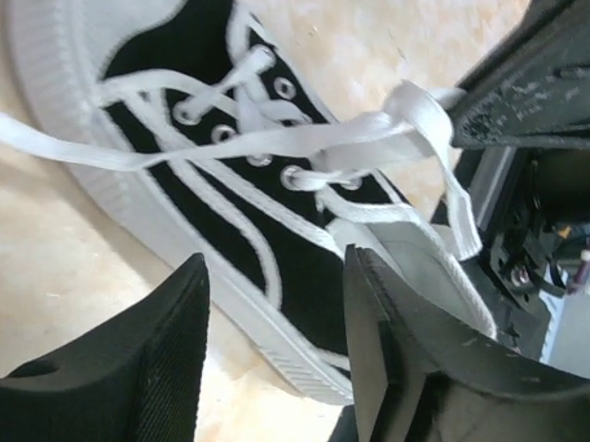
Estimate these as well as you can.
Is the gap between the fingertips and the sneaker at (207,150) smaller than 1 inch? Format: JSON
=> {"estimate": false}
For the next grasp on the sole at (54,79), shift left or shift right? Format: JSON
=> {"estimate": "left"}
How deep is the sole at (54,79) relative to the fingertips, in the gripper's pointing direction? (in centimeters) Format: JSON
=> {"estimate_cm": 7.1}
